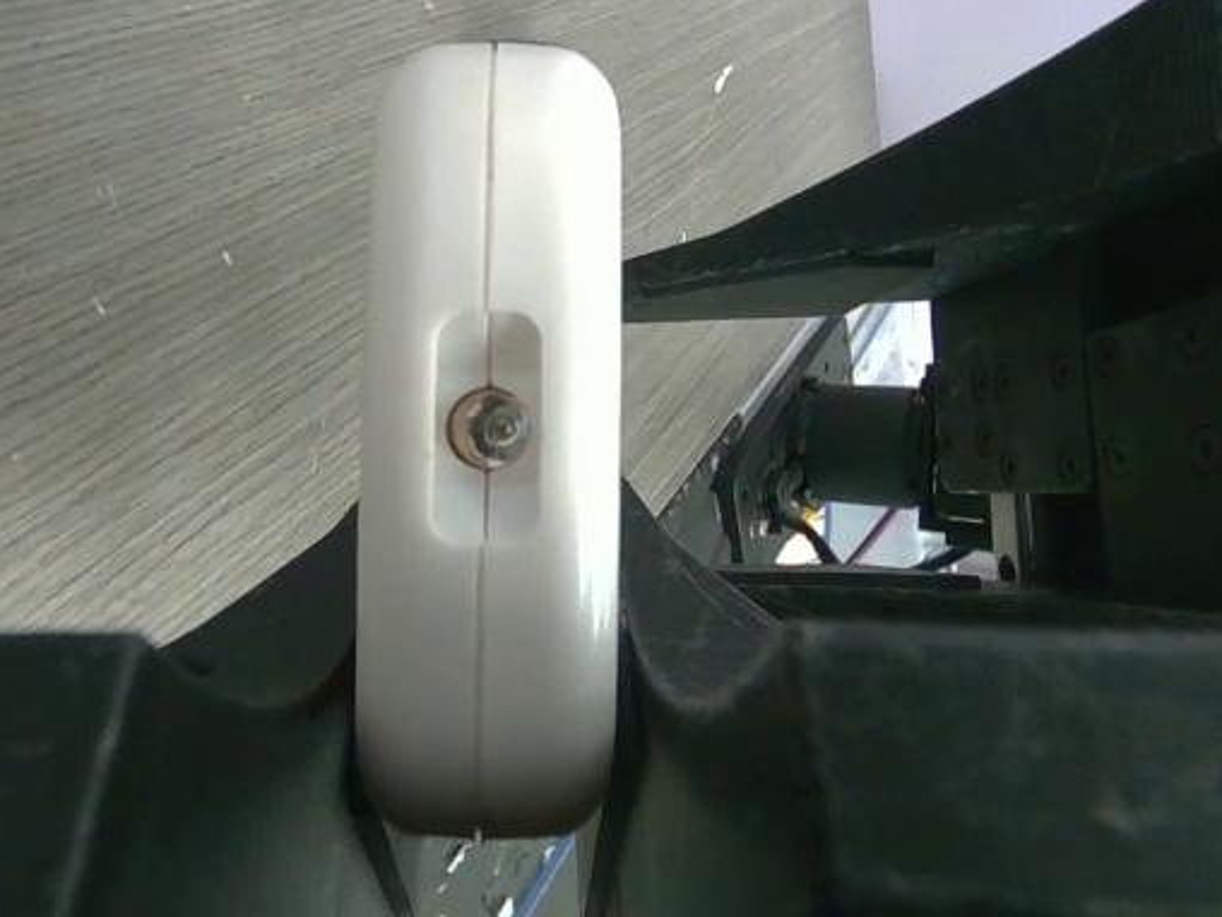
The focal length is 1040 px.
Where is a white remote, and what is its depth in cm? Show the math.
Location: (491, 381)
Edge pixels: (484, 833), (494, 44)
Size in the image = √((494 - 484)² + (833 - 44)²) = 789 px
Real size ≈ 5.7 cm
Distance = focal length × real size / size in the image = 1040 × 5.7 / 789 = 7.5 cm
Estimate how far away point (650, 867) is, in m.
0.068
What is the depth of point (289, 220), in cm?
24.8
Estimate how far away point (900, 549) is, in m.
0.561
